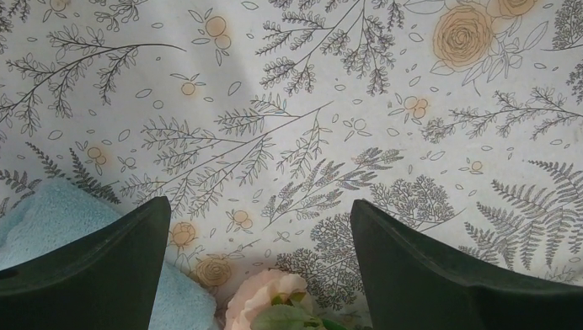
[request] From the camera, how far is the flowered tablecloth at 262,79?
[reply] about 232 millimetres
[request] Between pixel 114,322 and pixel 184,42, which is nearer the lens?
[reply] pixel 114,322
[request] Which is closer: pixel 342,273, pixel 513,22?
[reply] pixel 513,22
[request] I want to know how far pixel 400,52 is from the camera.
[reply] about 237 millimetres
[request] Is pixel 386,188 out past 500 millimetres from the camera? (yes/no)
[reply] no
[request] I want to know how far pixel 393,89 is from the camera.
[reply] about 244 millimetres
